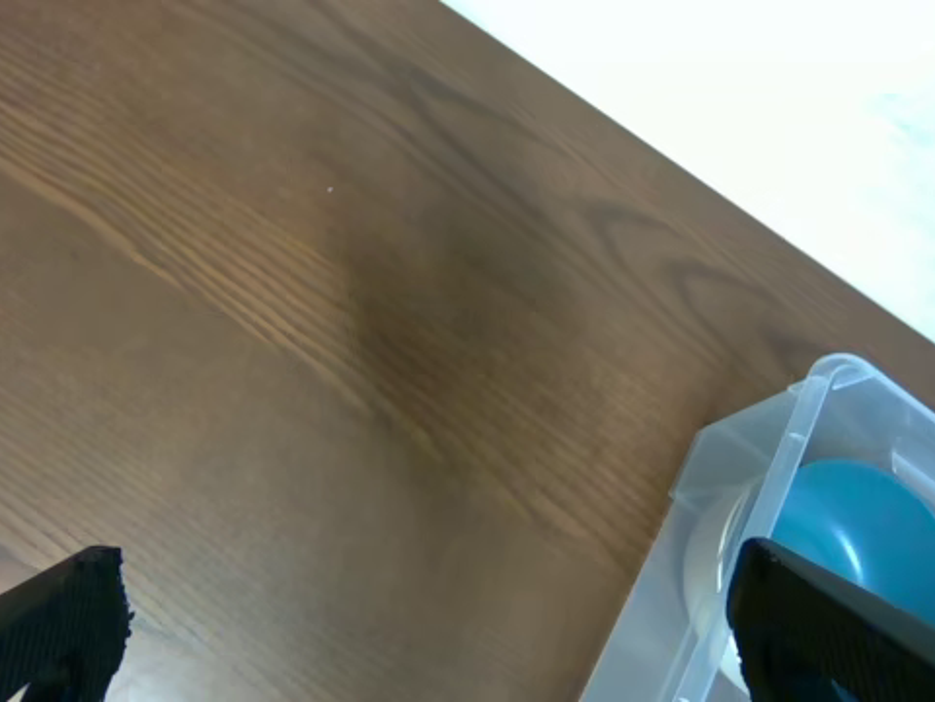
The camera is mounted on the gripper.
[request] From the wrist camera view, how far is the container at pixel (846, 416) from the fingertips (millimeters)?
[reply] About 423mm
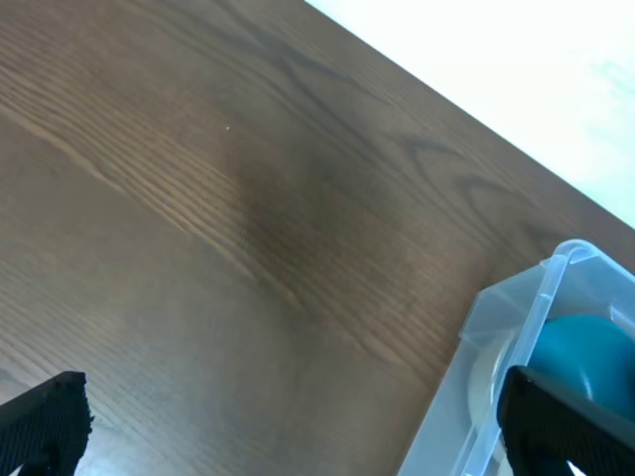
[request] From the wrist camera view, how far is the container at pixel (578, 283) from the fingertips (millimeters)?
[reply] About 424mm
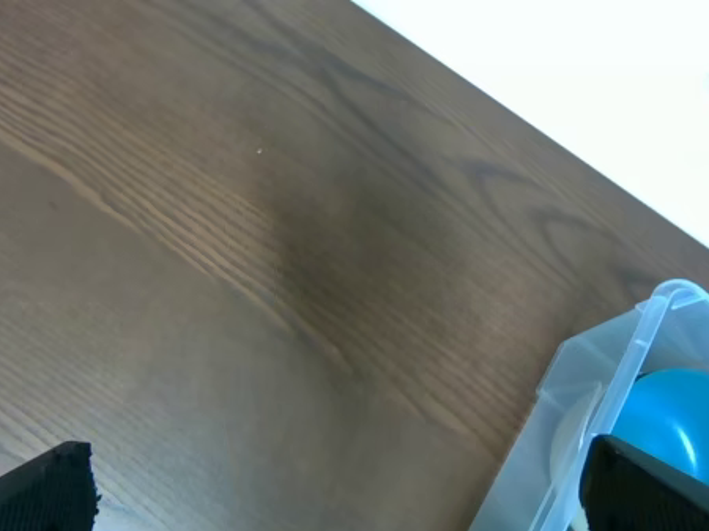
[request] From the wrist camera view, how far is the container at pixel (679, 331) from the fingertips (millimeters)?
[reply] About 421mm
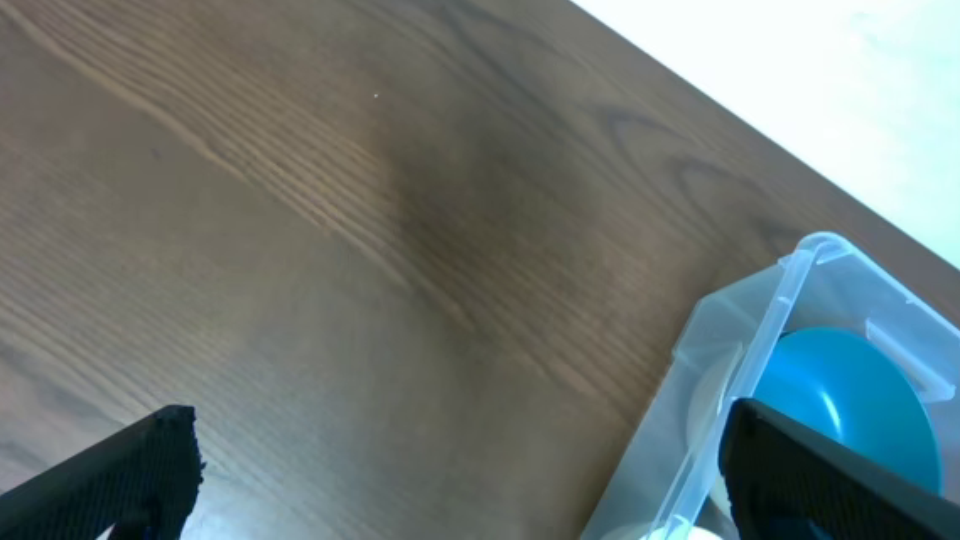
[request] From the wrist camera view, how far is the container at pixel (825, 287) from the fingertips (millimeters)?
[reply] About 421mm
